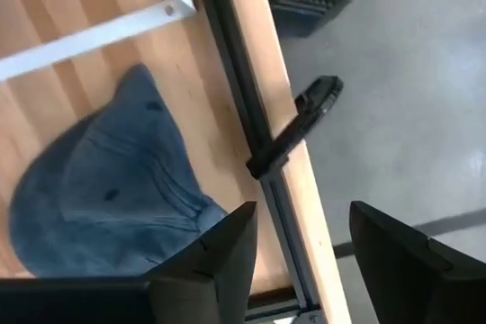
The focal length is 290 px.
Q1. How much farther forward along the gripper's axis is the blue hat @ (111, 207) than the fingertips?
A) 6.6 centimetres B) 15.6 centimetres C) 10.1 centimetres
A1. C)

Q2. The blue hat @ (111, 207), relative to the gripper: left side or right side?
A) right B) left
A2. B)

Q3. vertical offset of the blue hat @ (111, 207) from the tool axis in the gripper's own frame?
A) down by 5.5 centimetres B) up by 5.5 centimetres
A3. A)

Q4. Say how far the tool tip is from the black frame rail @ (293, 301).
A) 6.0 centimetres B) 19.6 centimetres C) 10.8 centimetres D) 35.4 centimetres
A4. B)

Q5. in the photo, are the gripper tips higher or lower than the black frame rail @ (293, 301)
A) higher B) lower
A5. A)

